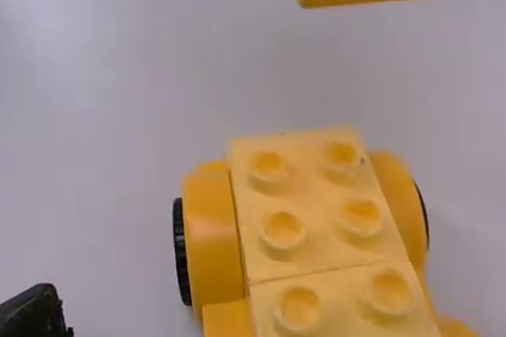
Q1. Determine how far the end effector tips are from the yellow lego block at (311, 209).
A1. about 0.8 inches

